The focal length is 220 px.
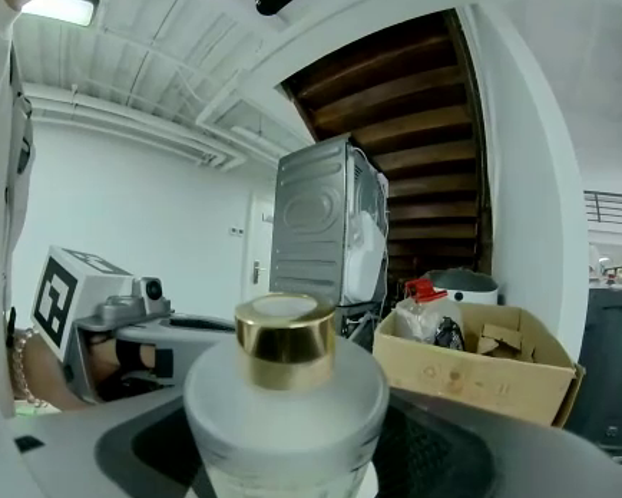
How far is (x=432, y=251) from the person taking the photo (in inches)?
88.33

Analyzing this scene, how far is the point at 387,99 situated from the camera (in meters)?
1.391

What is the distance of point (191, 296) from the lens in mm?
2177

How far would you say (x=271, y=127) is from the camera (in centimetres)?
213.4

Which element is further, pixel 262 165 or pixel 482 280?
pixel 262 165

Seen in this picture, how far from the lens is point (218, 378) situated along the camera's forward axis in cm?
5.6

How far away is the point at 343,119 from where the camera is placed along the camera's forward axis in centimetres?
166.7

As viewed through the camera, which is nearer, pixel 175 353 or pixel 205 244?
pixel 175 353

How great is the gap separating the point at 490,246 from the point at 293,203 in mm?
2143

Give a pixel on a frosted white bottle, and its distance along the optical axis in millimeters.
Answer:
(285,426), 44 millimeters

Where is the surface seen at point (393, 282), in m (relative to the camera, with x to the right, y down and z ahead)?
(0.950, 0.361, 2.417)

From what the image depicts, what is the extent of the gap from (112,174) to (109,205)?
1.039 feet

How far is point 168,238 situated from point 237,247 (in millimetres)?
879

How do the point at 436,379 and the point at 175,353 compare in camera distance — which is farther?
the point at 436,379

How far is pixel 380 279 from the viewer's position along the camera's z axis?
1190mm

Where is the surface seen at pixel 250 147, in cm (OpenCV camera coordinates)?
(-61.1, -107.1, 215.2)

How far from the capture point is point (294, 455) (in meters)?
0.039

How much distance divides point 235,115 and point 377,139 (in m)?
1.383
